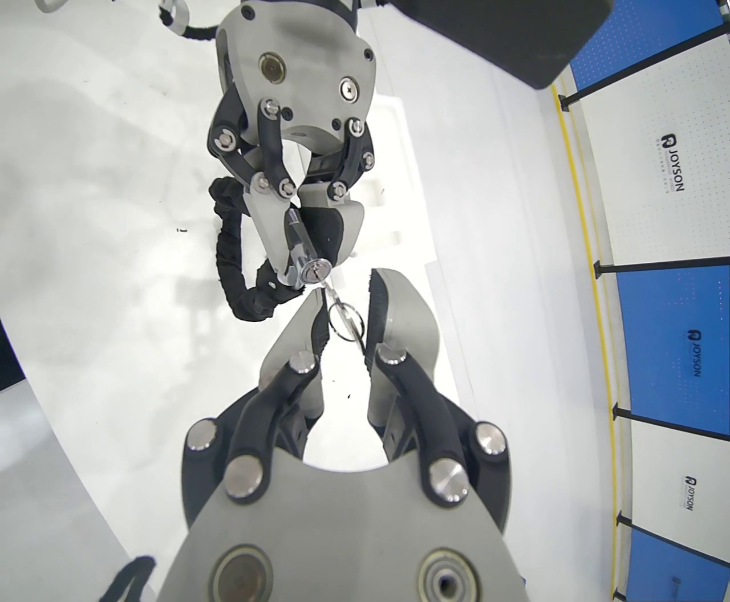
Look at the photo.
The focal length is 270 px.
**Depth estimate for the keyhole at <315, 269>, please.**
~0.5 ft

**Depth estimate for the surface at <463, 223>, please.**
~4.9 ft

**Depth estimate for the surface at <258, 182>, please.**
~0.4 ft

**Depth estimate for the surface at <461, 394>, please.**
~4.8 ft

